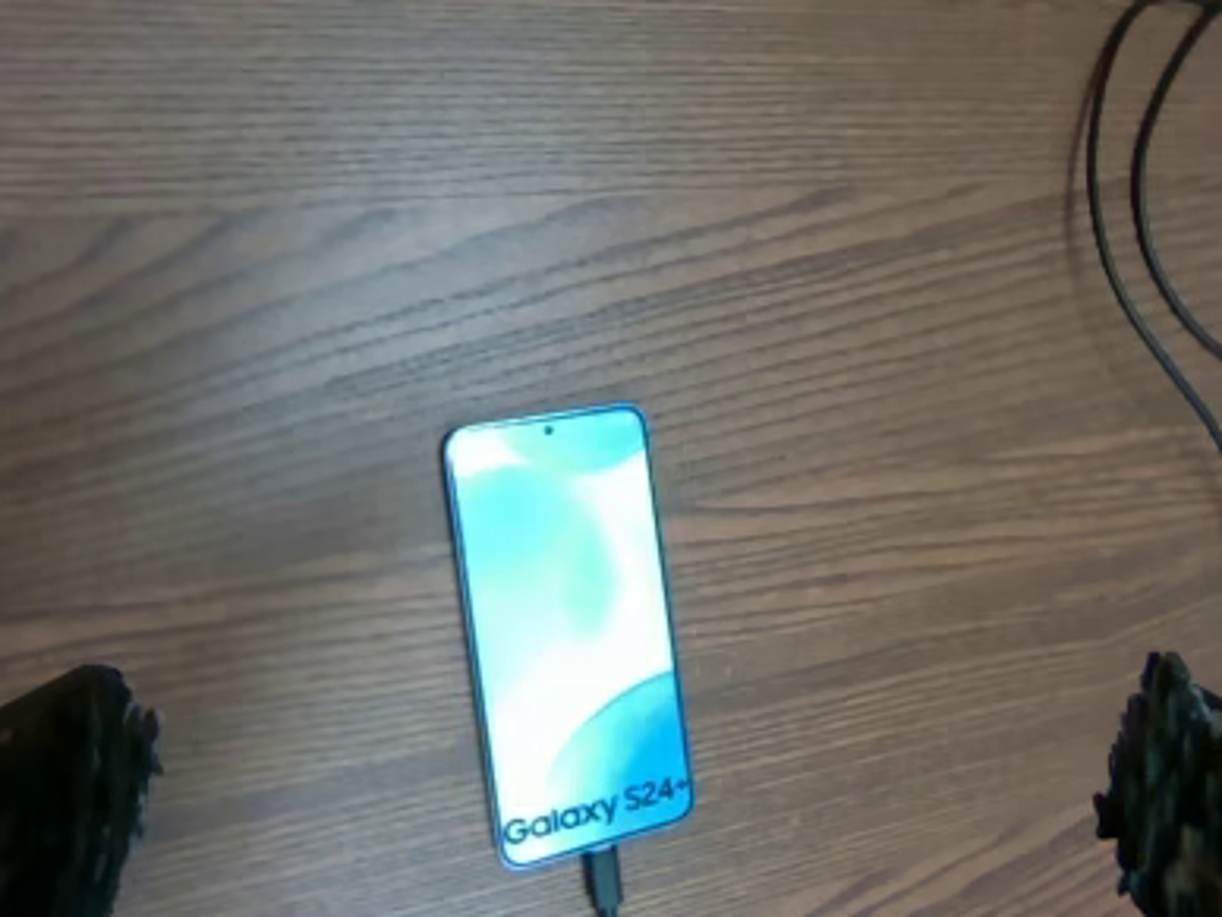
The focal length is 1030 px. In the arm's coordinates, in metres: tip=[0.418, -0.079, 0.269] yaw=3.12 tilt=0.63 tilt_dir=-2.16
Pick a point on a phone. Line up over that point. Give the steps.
Phone: pixel (552, 474)
Spot straight below the gripper: (351, 507)
Error right in the picture ≈ 0.069 m
Error up in the picture ≈ 0.011 m
Picture right, in the arm's axes = (cos(yaw), sin(yaw)) = (cos(3.12), sin(3.12)) = (-1.000, 0.022)
Picture up, in the arm's axes = (-sin(yaw), cos(yaw)) = (-0.022, -1.000)
Move = error right * picture right + error up * picture up = 0.069 * (-1.000, 0.022) + 0.011 * (-0.022, -1.000) = (-0.069, -0.009) m
New position = tip + move = (0.418, -0.079) + (-0.069, -0.009) = (0.349, -0.088) m
Length of the move = sqrt((-0.069)^2 + (-0.009)^2) = 0.070 m
Already lined up (within 0.02 m)? 0.070 >= 0.02, so no
